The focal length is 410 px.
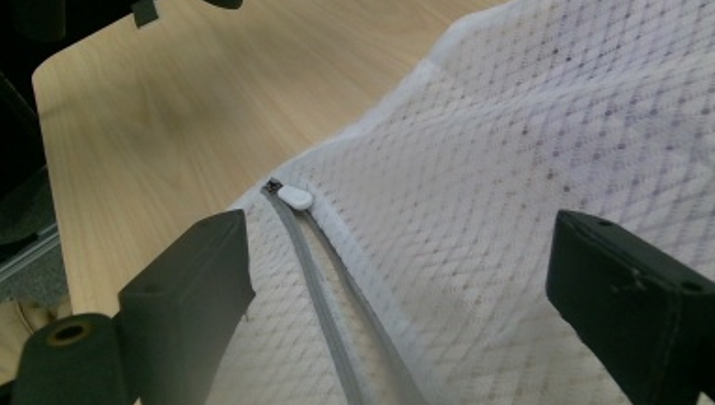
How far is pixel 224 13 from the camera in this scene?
13.15 inches

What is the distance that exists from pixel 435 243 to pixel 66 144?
26.9 cm

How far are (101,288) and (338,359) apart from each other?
0.13 metres

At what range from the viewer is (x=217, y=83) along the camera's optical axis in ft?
0.92

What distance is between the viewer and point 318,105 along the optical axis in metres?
0.24

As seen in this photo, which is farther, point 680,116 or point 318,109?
point 318,109

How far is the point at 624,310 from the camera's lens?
0.07 m

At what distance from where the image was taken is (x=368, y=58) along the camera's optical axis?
25.6cm

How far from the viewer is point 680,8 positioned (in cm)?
15.8

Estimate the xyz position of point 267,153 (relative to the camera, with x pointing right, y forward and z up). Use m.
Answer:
(-0.050, 0.230, 0.027)

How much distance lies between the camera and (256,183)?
21.9 cm

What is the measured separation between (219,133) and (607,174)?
20.7 centimetres

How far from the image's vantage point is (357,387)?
0.482 ft

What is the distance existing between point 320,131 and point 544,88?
0.12 m

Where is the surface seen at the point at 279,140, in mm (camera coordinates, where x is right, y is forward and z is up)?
(-45, 233, 35)

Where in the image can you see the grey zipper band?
(323, 310)

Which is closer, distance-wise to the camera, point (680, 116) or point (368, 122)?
point (680, 116)
